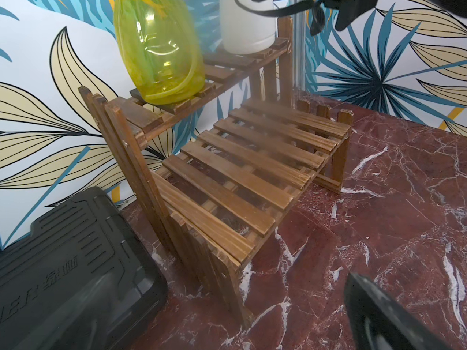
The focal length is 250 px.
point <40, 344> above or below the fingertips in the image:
below
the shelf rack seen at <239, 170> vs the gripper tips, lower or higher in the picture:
higher
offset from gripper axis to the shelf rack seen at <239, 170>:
1.5 cm right, 10.6 cm down
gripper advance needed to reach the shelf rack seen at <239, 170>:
24.5 cm
